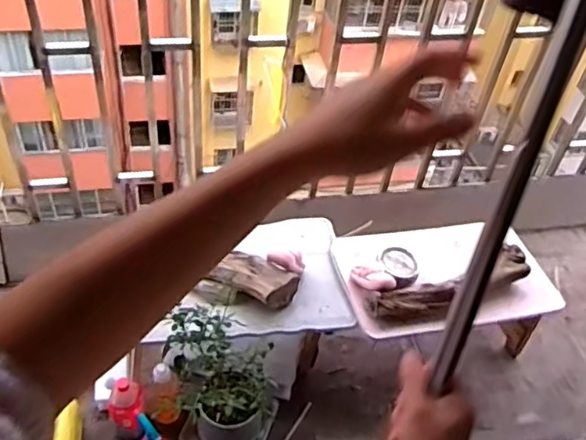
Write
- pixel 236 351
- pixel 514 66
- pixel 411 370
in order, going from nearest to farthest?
pixel 411 370, pixel 236 351, pixel 514 66

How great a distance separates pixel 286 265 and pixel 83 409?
0.63 meters

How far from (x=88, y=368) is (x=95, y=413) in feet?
4.28

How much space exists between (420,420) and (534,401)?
1359 mm

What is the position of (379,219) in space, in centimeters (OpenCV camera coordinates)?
(25.4, -0.3, 177.4)

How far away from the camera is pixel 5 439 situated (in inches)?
11.49

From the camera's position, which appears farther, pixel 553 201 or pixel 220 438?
pixel 553 201

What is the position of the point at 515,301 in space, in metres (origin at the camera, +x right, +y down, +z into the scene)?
(0.604, 0.221, 1.653)

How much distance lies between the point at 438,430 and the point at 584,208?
2000 mm

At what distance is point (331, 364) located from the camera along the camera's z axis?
1763mm

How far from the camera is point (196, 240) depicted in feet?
1.16

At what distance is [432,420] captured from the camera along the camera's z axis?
1.675 feet

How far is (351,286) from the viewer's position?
1548 millimetres

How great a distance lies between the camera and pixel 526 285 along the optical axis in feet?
5.38

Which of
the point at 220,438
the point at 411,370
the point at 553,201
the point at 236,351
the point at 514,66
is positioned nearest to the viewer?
the point at 411,370

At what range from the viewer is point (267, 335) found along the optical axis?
1.40m

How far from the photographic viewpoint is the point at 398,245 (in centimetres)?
164.2

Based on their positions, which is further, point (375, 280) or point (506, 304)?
point (506, 304)

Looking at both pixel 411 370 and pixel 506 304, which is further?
pixel 506 304

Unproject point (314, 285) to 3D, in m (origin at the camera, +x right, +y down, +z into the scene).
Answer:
(0.055, 0.173, 1.581)

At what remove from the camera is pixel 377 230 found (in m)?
1.72

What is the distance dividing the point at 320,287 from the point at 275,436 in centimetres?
40.3

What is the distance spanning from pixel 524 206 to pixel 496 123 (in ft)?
1.29
